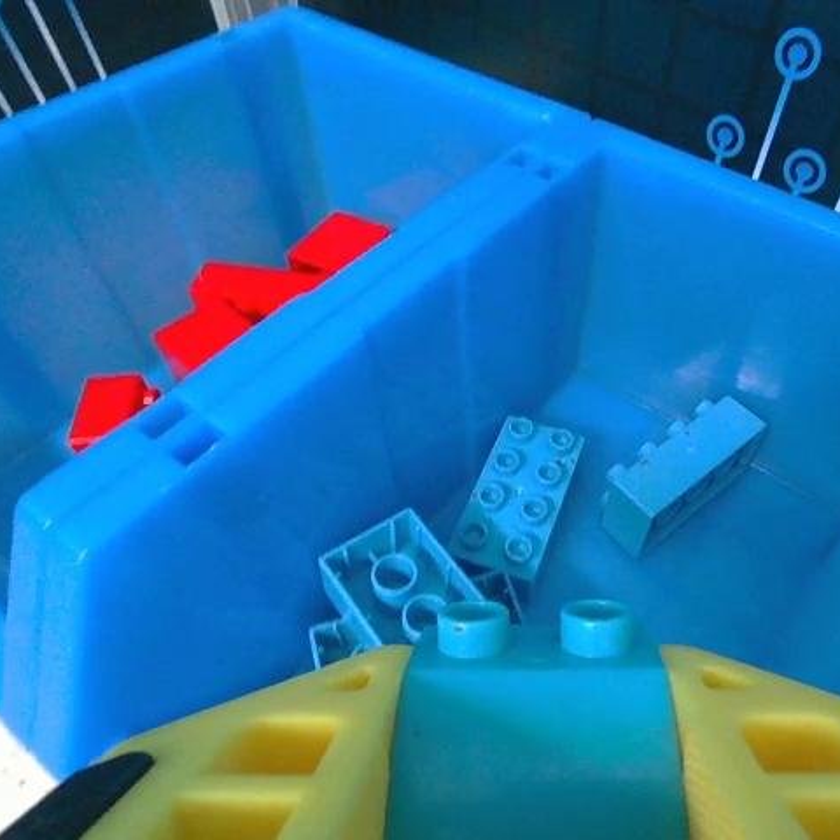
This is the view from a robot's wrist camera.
Does the light blue lego at (674, 476) appear somewhere other than left of the photo's centre?
yes
In a left-right mirrored copy of the photo, which side of the blue brick at (391, 576) is the light blue lego at (674, 476) on, left or right?
left
Which way would a fan aimed from the small red lego at (114, 398) at the blue brick at (391, 576) push the air, right or left as seen by the camera?
right
If this photo were rotated a quarter turn clockwise, which part would the blue bin at (604, 280) end up in, top or bottom?
bottom
